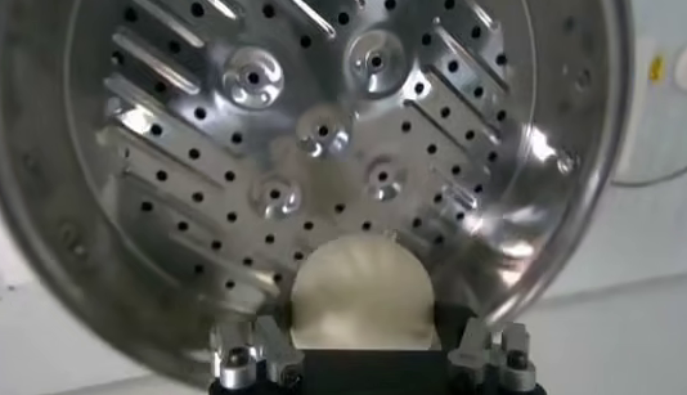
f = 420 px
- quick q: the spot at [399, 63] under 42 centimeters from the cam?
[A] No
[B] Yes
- B
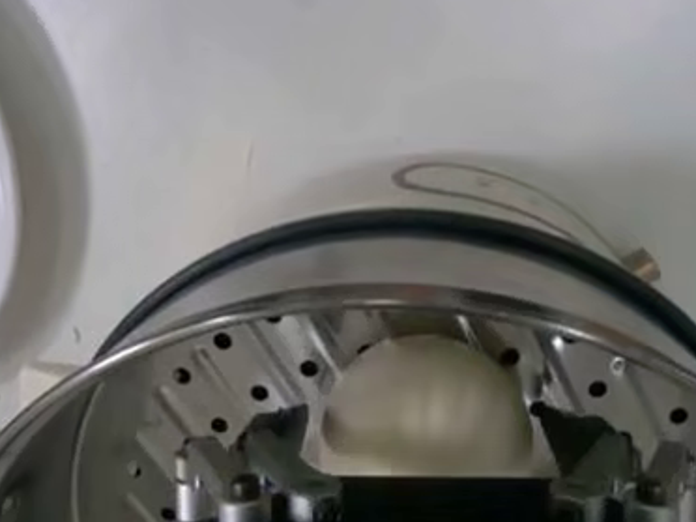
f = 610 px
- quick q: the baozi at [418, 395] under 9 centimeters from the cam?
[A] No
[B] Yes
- A
